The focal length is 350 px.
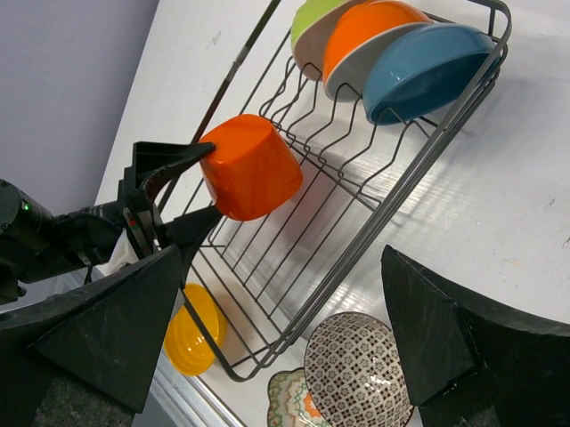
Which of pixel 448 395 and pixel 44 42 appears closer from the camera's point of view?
pixel 448 395

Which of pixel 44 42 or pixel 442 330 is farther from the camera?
pixel 44 42

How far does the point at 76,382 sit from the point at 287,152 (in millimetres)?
323

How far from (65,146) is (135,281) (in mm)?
827

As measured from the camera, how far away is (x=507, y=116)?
0.336 meters

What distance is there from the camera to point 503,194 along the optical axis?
0.329 m

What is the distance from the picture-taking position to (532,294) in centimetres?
30.6

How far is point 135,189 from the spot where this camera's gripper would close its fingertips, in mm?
186

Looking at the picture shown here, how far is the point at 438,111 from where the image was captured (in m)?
0.366

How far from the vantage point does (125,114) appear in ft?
2.582

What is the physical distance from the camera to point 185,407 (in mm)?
540

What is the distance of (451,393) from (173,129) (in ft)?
2.195

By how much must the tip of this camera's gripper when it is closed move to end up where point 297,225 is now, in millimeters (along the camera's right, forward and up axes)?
(13, 310, 0)

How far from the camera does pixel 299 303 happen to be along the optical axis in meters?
0.441

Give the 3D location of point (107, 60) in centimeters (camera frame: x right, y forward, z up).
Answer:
(-41.4, 77.8, 34.1)

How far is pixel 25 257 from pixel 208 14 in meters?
0.547

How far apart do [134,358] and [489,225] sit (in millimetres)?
329

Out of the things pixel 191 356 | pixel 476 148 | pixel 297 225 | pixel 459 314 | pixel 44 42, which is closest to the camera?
pixel 459 314

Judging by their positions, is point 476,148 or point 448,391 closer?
point 448,391

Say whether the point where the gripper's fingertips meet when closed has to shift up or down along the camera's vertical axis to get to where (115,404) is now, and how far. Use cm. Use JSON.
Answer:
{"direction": "down", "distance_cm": 3.5}

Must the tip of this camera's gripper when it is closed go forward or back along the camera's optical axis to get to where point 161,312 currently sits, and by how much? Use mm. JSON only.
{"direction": "back", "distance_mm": 21}

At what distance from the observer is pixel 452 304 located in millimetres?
85

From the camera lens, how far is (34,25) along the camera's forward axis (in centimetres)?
66.9

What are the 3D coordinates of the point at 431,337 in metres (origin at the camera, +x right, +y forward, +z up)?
(0.038, 0.094, -0.034)

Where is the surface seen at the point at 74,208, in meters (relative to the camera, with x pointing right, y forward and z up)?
(-0.521, 0.831, 0.007)

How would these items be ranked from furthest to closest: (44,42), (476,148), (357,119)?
(44,42), (357,119), (476,148)

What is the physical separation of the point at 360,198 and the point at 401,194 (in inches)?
4.53
